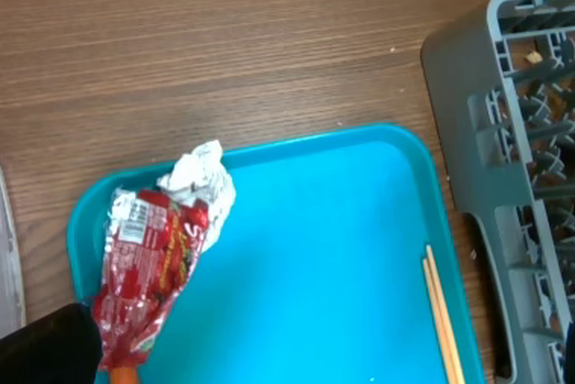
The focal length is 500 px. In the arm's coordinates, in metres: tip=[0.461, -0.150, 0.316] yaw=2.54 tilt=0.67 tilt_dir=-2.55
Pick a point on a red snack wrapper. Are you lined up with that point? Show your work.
Red snack wrapper: pixel (158, 229)
Going straight down, the gripper lands at: (218, 259)
Error right in the image ≈ -0.046 m
Error up in the image ≈ 0.022 m
Image right, in the arm's axes = (cos(yaw), sin(yaw)) = (cos(2.54), sin(2.54)) = (-0.824, 0.566)
Image up, in the arm's axes = (-sin(yaw), cos(yaw)) = (-0.566, -0.824)
Move = error right × image right + error up × image up = -0.046 × (-0.824, 0.566) + 0.022 × (-0.566, -0.824) = (0.025, -0.044) m
Goal = tip + move = (0.461, -0.150) + (0.025, -0.044) = (0.486, -0.194) m
Length of the move = √(0.025² + (-0.044)²) = 0.051 m
Lined up (within 0.02 m)? 0.051 ≥ 0.02, so no
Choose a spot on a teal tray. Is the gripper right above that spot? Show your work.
Teal tray: pixel (296, 348)
Going straight down, the gripper lands at: (218, 259)
Error right in the image ≈ 0.066 m
Error up in the image ≈ -0.072 m
Image right, in the arm's axes = (cos(yaw), sin(yaw)) = (cos(2.54), sin(2.54)) = (-0.824, 0.566)
Image up, in the arm's axes = (-sin(yaw), cos(yaw)) = (-0.566, -0.824)
Move = error right × image right + error up × image up = 0.066 × (-0.824, 0.566) + (-0.072) × (-0.566, -0.824) = (-0.014, 0.097) m
Goal = tip + move = (0.461, -0.150) + (-0.014, 0.097) = (0.447, -0.053) m
Length of the move = √((-0.014)² + 0.097²) = 0.098 m
Lined up (within 0.02 m)? 0.098 ≥ 0.02, so no
